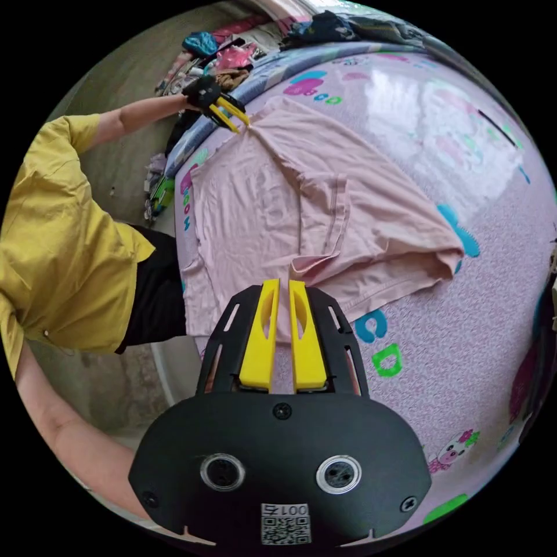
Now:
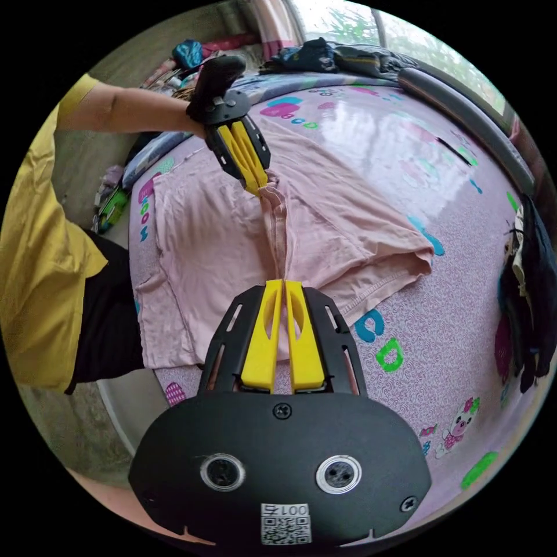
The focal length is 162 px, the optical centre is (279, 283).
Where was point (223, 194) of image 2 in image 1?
[247, 186]
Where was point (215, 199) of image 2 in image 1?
[241, 191]
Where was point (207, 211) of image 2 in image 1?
[235, 203]
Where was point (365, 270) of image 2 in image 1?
[374, 267]
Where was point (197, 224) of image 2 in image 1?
[227, 215]
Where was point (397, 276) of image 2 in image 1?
[411, 277]
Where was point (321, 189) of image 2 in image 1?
[338, 175]
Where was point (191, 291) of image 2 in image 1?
[222, 276]
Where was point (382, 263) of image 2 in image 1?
[396, 260]
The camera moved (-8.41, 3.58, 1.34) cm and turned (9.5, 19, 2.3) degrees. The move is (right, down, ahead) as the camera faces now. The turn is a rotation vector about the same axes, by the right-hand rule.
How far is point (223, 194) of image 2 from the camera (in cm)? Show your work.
Match in image 1: (247, 186)
Lens distortion: too large to triangulate
Estimated depth ≈ 38.8 cm
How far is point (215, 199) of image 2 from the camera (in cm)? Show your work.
Match in image 1: (241, 191)
Lens distortion: too large to triangulate
Estimated depth ≈ 38.7 cm
